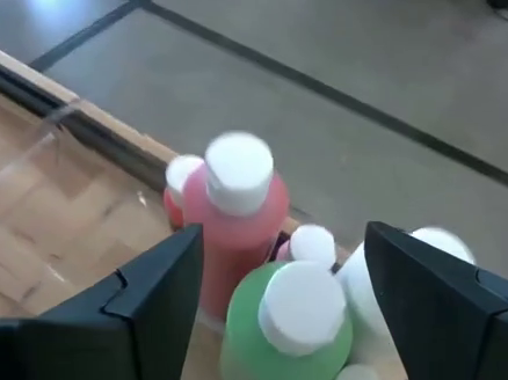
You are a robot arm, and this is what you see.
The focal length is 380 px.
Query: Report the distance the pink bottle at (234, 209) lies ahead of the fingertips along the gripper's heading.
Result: 45 millimetres
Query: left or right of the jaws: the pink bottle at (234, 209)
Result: left
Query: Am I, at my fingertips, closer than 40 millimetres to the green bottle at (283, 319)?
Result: yes
